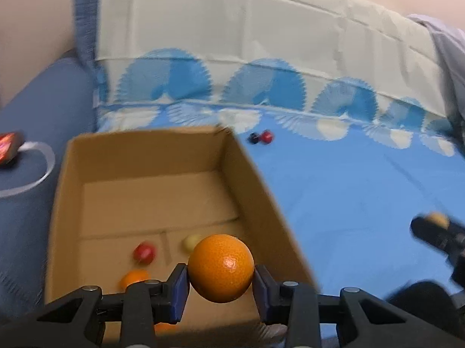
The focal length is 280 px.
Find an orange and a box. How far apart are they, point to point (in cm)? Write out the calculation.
Orange: at (220, 268), depth ≈ 13.3 cm
Box: at (151, 155), depth ≈ 49.1 cm
Difference across the image ≈ 17.3 cm
Depth difference = 49.1 - 13.3 = 35.8 cm
Total distance = √(difference across the image² + depth difference²) = √(17.3² + 35.8²) = 39.8 cm
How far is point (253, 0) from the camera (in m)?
0.629
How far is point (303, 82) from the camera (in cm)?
79.0
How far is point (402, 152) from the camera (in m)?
0.789
